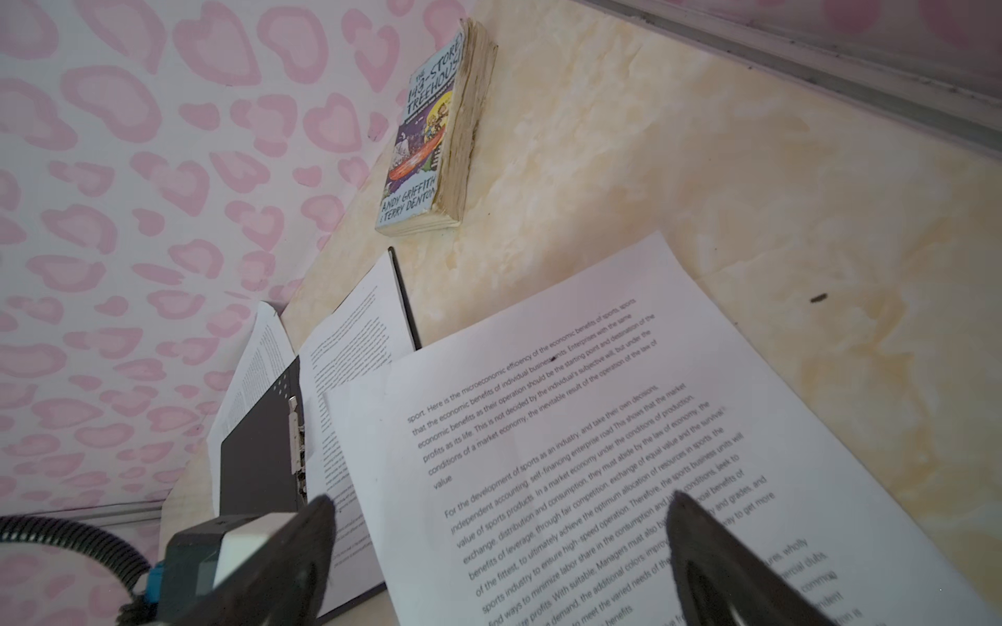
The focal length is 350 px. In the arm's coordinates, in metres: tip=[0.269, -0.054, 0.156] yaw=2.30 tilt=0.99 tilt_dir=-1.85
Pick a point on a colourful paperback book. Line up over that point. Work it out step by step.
Colourful paperback book: at (428, 135)
Where the gripper would land: (649, 474)
Error right in the image ≈ -0.176 m
Error up in the image ≈ 0.306 m
Image right, in the arm's axes = (cos(yaw), sin(yaw)) = (cos(2.30), sin(2.30)) = (-0.666, 0.746)
Image up, in the arm's axes = (-sin(yaw), cos(yaw)) = (-0.746, -0.666)
Move = error right · image right + error up · image up = -0.176 · (-0.666, 0.746) + 0.306 · (-0.746, -0.666) = (-0.111, -0.335) m
New position = tip + move = (0.269, -0.054) + (-0.111, -0.335) = (0.158, -0.389) m
Length of the move = √((-0.111)² + (-0.335)²) = 0.353 m
Lined up to begin with (within 0.02 m)? 0.353 ≥ 0.02, so no
